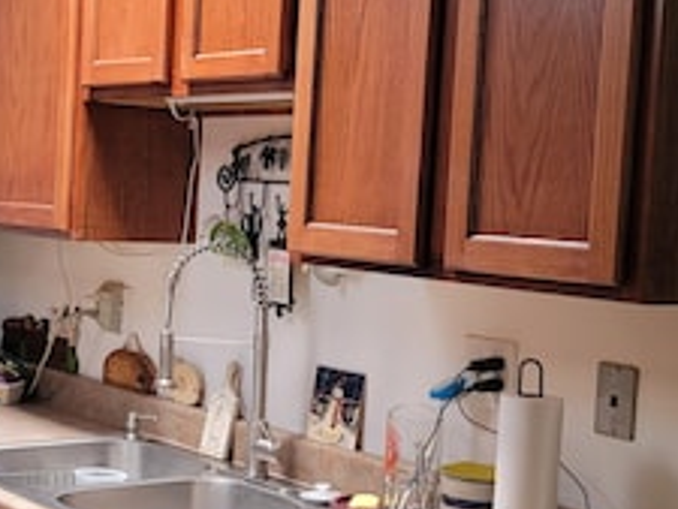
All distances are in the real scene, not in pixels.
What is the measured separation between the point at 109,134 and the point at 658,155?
1491 millimetres

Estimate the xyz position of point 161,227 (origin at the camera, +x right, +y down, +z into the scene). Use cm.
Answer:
(-41, -6, 302)

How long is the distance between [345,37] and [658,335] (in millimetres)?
686

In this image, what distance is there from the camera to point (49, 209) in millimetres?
2961

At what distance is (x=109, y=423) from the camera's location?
3220 mm

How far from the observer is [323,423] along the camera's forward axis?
2678 mm

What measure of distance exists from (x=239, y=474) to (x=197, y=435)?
23cm

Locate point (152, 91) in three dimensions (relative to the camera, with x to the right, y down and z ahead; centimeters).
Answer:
(-38, -33, 272)

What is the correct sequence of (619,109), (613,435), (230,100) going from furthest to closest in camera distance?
1. (230,100)
2. (613,435)
3. (619,109)

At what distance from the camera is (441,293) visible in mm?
2446

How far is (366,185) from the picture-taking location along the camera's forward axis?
7.07ft

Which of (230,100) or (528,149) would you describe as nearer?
(528,149)

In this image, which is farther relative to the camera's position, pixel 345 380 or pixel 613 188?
pixel 345 380

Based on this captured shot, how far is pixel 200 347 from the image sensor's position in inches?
120

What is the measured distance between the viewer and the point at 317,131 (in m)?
2.24

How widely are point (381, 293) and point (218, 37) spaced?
58 centimetres

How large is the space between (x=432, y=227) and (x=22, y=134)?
53.3 inches

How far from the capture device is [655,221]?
177 cm

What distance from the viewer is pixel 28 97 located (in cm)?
303

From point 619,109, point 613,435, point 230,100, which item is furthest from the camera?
point 230,100

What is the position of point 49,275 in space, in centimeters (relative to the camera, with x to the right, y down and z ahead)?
(-79, 6, 357)

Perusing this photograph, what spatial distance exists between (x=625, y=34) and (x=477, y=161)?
30 cm

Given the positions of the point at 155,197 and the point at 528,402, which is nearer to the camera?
the point at 528,402
